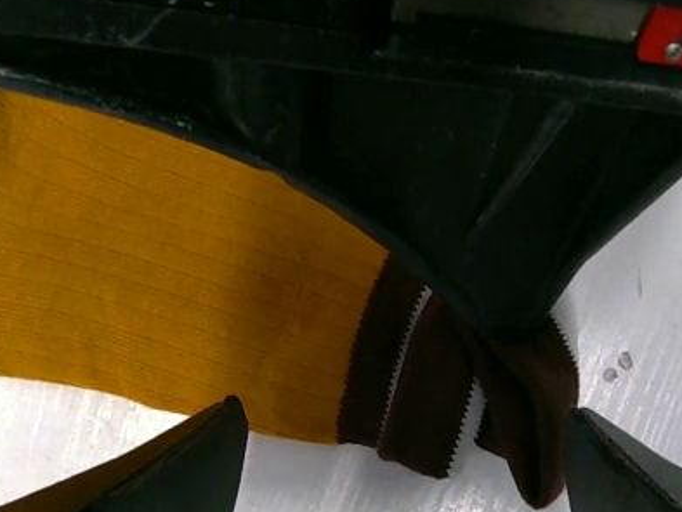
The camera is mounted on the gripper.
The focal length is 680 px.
[request] In gripper-forward terms, how far away is the orange fabric near x=63, y=243 from the tips in centimetres? Tell me briefly.
[reply] The orange fabric near x=63, y=243: 3.5 cm.
[request] L/R offset to the orange fabric near x=63, y=243 from the tips in centimetres? Answer in a sentence.
[reply] It comes to 8.0 cm left.
